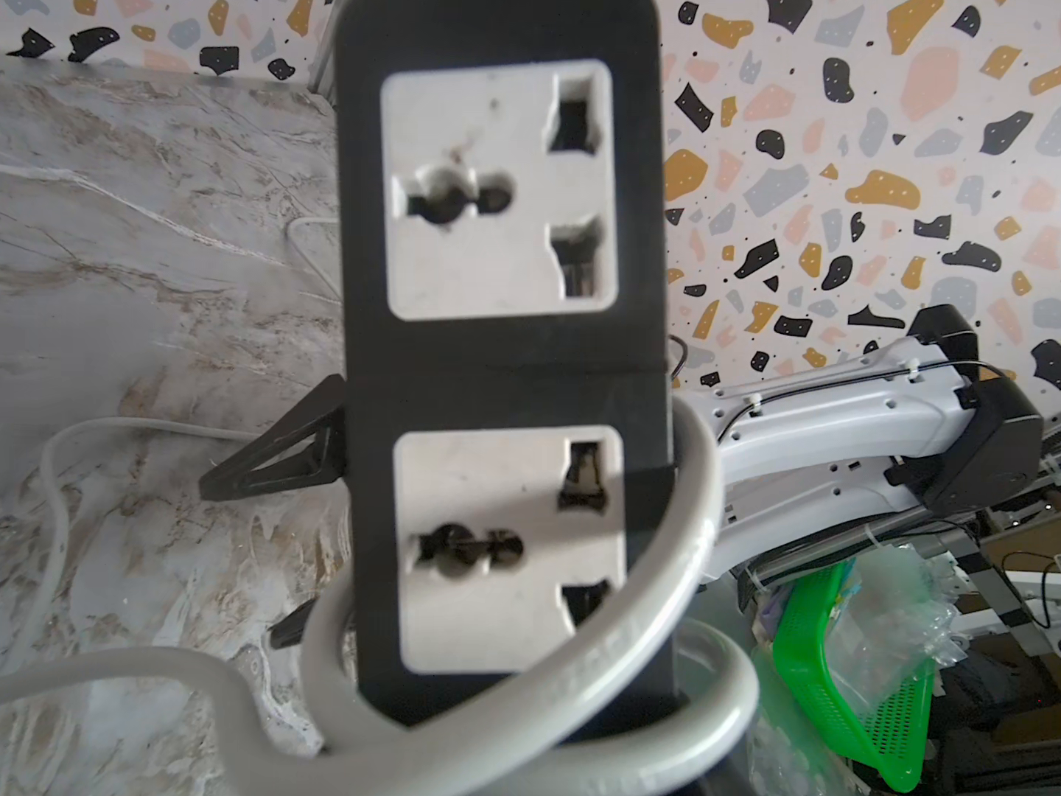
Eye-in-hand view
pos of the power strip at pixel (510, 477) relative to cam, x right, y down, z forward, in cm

(-0.2, 0.6, 6.9)

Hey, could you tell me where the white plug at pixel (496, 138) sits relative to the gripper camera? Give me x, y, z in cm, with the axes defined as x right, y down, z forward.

(-0.4, -3.8, 6.7)

